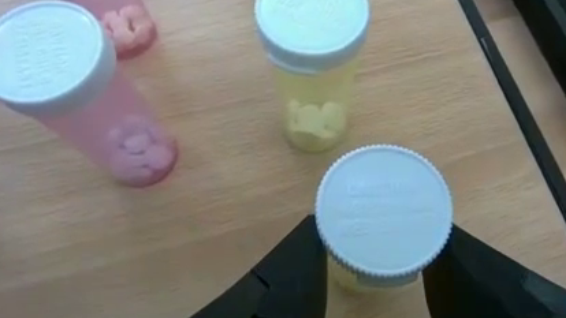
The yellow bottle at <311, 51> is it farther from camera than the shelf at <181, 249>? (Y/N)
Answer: N.
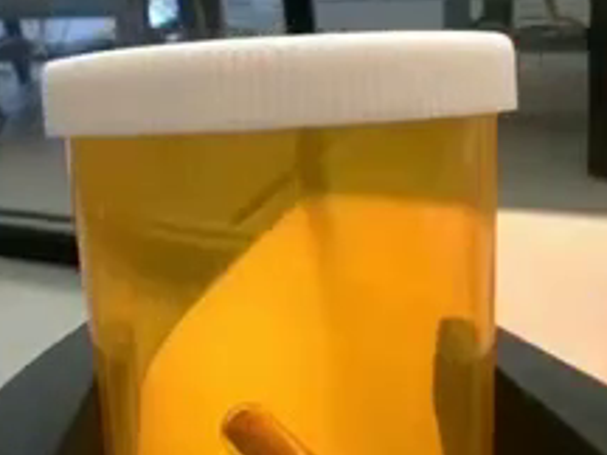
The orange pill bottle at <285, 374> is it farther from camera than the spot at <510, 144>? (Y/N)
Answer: N.
